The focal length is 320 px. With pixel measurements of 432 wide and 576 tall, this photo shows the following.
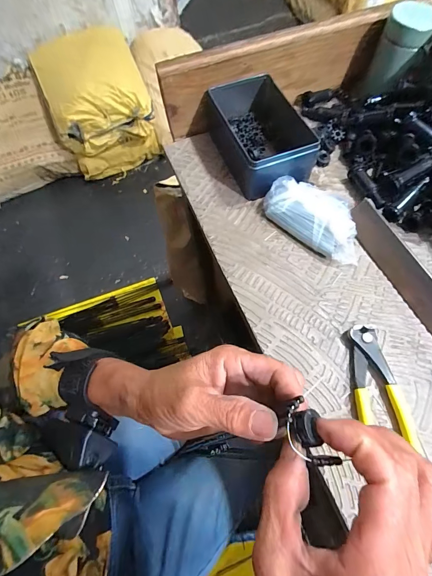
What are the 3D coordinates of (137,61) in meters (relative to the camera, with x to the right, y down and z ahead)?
(-0.366, -1.062, 1.517)

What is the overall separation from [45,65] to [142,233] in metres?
0.871

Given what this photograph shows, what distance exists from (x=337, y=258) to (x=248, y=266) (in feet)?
0.348

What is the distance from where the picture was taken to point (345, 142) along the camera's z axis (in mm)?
448

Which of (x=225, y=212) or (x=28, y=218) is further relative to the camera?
(x=28, y=218)

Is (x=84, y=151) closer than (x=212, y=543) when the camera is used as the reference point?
No

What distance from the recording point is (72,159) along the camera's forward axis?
142.4cm

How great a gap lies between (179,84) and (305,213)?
23.0 centimetres

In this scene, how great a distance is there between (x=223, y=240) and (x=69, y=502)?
292mm

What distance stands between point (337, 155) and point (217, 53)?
20.6 cm

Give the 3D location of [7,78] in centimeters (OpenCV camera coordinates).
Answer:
(-92.5, -93.2, 146.2)

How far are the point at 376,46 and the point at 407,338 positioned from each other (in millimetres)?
419

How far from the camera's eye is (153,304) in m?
1.212

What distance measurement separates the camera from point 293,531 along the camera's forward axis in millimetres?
147

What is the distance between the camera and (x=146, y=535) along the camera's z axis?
414 mm

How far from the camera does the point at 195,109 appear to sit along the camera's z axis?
17.64 inches

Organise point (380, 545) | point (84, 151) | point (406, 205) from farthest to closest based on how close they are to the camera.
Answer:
point (84, 151) > point (406, 205) > point (380, 545)

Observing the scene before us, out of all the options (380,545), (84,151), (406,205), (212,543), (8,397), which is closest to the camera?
(380,545)

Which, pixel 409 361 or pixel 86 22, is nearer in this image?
pixel 409 361

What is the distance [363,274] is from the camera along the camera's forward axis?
368 mm

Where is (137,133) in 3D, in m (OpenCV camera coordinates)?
(-0.332, -0.659, 1.377)

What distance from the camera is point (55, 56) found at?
1414mm

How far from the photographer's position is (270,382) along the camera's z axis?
0.666ft
